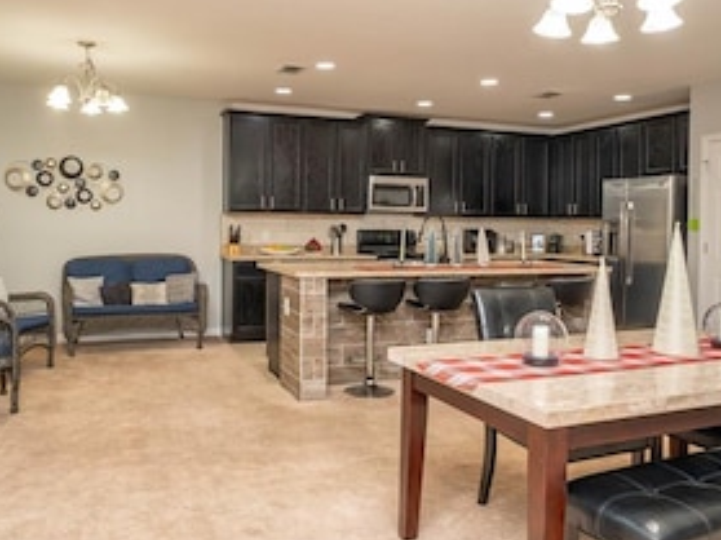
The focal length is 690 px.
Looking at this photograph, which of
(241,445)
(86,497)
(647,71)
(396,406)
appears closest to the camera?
(86,497)

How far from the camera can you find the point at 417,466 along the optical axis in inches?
102

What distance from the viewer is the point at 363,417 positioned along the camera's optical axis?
14.0 ft

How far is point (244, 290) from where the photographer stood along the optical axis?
6.83m

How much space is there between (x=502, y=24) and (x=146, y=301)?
4.09 m

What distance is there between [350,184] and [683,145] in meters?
3.37

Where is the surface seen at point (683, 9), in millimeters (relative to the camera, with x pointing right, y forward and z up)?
(1856, 3868, 1510)

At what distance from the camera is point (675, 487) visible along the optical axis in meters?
2.00

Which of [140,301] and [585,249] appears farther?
[585,249]

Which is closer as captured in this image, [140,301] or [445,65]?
[445,65]

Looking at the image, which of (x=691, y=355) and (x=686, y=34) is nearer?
(x=691, y=355)

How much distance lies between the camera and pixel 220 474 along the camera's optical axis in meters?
3.31

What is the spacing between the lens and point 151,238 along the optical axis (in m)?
7.00

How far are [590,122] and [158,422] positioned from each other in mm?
5958

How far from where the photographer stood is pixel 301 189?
7.25 meters

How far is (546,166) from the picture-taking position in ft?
27.6

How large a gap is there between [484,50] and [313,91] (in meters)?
2.03

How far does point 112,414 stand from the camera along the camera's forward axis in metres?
4.28

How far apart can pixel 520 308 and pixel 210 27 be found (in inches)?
105

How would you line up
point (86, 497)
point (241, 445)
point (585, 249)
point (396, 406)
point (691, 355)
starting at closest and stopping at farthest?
point (691, 355), point (86, 497), point (241, 445), point (396, 406), point (585, 249)

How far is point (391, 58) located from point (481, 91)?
1.52 meters

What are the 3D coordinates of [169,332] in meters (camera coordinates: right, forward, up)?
(-1.98, 7.11, -0.62)

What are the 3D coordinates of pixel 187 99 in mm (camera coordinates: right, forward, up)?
(-1797, 7004, 1788)
